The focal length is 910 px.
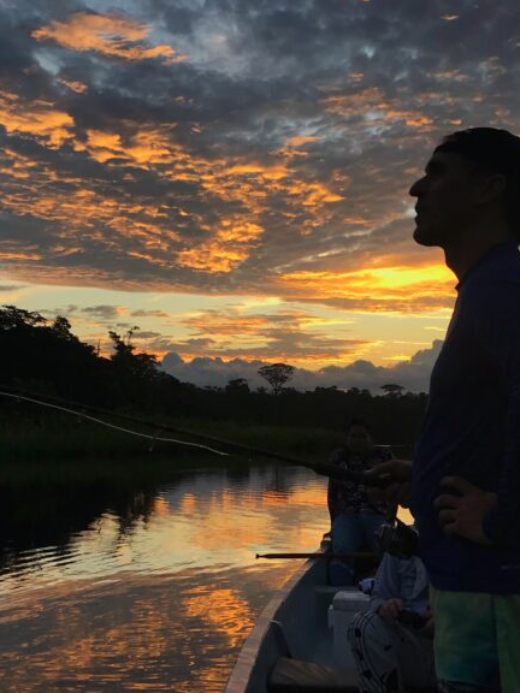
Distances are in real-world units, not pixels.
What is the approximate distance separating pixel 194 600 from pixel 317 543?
6793mm

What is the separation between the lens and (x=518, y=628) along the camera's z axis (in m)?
2.25

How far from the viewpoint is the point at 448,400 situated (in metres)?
2.44

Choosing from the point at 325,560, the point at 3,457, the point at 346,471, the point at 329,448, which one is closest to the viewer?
the point at 346,471

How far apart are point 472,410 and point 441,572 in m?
0.43

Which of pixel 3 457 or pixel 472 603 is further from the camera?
pixel 3 457

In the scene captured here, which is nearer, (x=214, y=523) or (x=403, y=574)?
(x=403, y=574)

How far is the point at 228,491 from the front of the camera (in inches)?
1208

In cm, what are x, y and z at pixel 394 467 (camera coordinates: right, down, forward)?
(42, 38, 287)

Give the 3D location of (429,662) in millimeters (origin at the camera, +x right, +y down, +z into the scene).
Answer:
(956, 1784, 5050)

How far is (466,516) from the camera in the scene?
2.29 meters

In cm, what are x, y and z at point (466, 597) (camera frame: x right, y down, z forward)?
(53, 64, 230)

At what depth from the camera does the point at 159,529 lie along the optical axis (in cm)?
1976

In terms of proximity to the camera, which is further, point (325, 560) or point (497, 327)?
point (325, 560)

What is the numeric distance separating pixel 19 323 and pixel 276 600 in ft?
244

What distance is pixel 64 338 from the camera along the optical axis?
3126 inches

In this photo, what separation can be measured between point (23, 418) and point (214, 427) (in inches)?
597

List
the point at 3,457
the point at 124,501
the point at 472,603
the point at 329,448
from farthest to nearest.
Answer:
the point at 329,448, the point at 3,457, the point at 124,501, the point at 472,603

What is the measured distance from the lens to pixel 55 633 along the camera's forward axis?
9950 millimetres

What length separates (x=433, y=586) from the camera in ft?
8.00

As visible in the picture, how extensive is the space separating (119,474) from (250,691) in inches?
1304

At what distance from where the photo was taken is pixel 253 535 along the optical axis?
1917cm

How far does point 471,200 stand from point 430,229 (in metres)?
0.14
